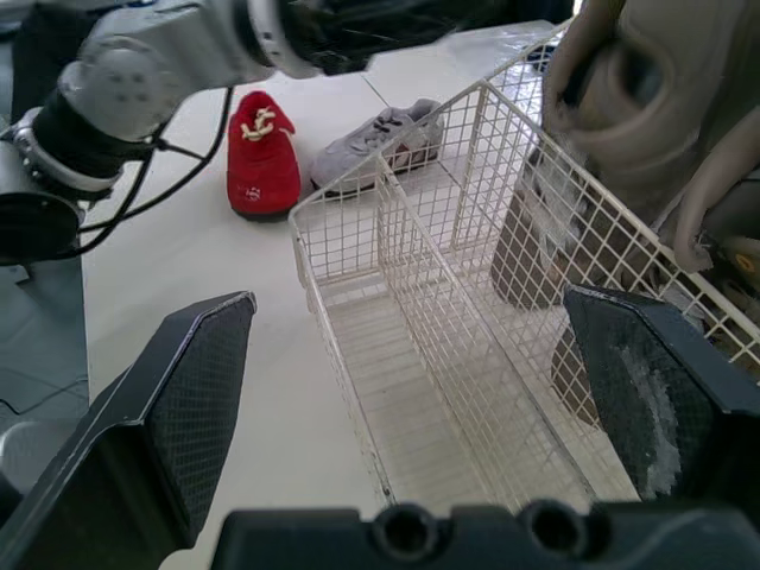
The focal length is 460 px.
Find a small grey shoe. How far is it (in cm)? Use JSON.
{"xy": [418, 147], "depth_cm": 49.4}
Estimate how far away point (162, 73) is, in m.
0.254
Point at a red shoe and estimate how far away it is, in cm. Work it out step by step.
Location: (263, 165)
Opposite edges: (228, 156), (295, 156)
Apparent span = 295 − 228 = 67 px
True span ≈ 6.6 cm
Distance from the camera = focal length × true span / apparent span = 460 × 6.6 / 67 = 45.3 cm
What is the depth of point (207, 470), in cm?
7.4
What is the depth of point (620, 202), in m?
0.207
